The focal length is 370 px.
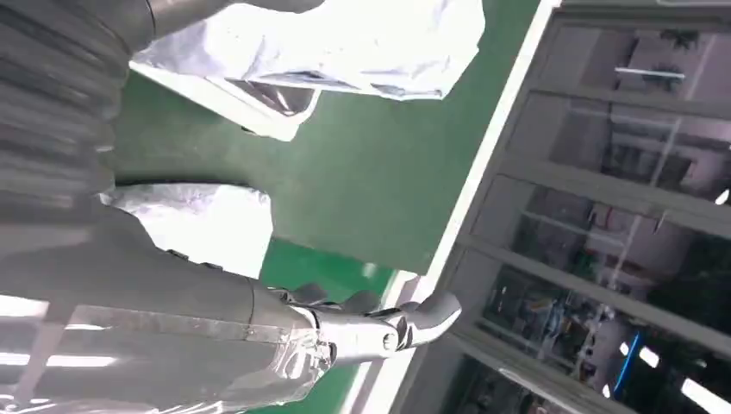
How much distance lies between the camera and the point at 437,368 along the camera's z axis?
96.93 inches

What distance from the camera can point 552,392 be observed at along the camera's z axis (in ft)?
6.823

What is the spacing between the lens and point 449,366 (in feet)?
8.005

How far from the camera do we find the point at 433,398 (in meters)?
2.423
